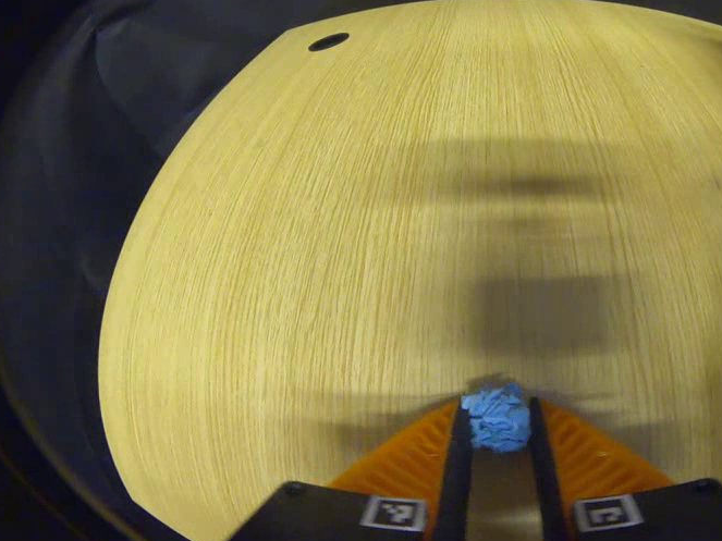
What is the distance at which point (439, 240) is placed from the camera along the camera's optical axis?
18.6 centimetres

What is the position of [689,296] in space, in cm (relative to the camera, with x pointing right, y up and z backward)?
(16.3, -1.8, -11.8)

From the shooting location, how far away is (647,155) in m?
0.160

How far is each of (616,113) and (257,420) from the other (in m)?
0.340

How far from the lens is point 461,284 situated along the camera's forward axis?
17.1 cm

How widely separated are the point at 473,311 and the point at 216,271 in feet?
0.602

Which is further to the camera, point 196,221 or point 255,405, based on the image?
point 196,221

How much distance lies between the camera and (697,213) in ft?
0.428

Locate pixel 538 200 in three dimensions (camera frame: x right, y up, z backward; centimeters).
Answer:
(9.9, 4.6, -17.6)

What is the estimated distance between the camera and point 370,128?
0.251 metres

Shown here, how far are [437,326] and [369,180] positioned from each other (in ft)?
0.390

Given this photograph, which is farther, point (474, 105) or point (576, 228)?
point (474, 105)

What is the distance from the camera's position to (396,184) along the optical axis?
0.216 m

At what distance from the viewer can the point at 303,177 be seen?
0.251 meters

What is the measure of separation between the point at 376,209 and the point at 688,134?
24.2 cm

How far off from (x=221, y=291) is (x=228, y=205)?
85 millimetres

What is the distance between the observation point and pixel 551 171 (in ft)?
0.593

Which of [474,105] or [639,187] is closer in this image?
[639,187]

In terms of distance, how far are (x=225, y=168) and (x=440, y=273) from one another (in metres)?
0.240

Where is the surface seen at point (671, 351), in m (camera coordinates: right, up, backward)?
(0.143, -0.048, -0.113)

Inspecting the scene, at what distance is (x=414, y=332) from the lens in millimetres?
169
